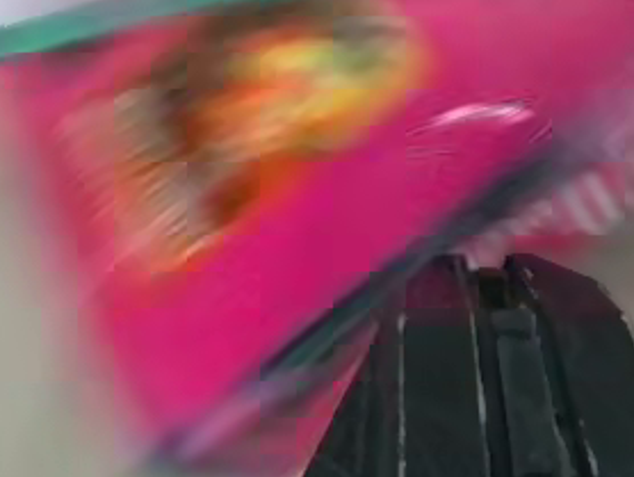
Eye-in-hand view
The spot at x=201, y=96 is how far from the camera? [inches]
5.5 in.
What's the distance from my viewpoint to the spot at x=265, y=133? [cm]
13.2 cm.
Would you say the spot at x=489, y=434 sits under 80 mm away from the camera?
Yes.
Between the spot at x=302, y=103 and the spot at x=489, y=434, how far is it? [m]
0.074 m.
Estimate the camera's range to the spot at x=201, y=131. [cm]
14.0 cm.
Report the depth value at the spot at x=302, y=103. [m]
0.129 m.
